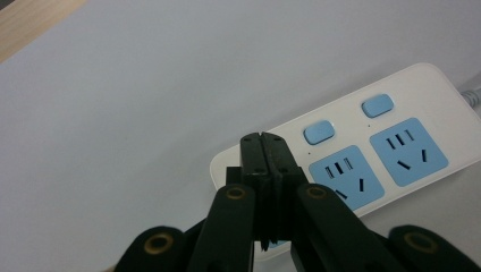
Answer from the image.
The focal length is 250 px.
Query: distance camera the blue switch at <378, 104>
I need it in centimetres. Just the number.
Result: 15.7
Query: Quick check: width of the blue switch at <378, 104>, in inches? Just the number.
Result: 0.5
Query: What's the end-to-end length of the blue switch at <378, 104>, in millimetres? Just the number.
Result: 19
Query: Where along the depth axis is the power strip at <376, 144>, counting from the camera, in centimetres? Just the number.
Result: 15.2
